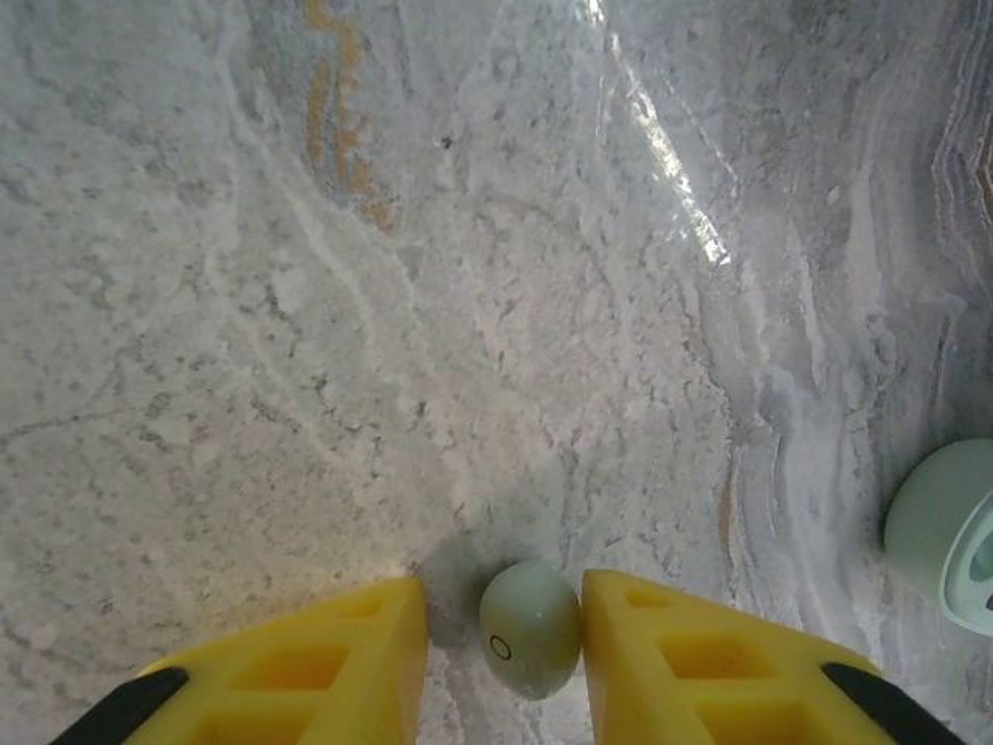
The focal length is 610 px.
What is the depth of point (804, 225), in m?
0.098
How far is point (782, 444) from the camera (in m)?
0.114
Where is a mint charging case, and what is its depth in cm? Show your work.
Location: (950, 536)
Endpoints: (937, 450), (937, 607)
Size in pixels = 607 − 450 = 157 px
Physical size ≈ 3.2 cm
Distance from the camera = focal length × physical size / size in pixels = 610 × 3.2 / 157 = 12.4 cm
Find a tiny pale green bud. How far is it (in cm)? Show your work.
Location: (529, 626)
Endpoints: (530, 561), (530, 699)
Size in pixels = 699 − 561 = 138 px
Physical size ≈ 2.0 cm
Distance from the camera = focal length × physical size / size in pixels = 610 × 2.0 / 138 = 8.8 cm
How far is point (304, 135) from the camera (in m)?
0.066
